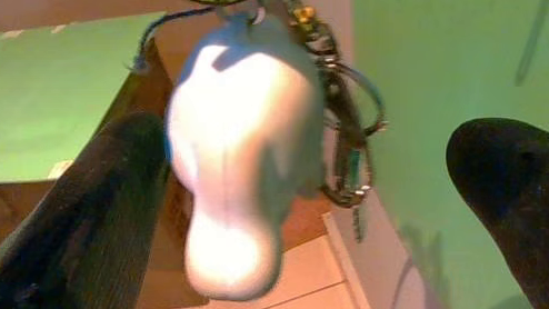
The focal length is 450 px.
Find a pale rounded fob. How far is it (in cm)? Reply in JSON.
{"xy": [245, 110], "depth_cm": 7.4}
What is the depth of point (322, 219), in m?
1.004
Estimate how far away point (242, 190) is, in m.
0.072
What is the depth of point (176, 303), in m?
0.949
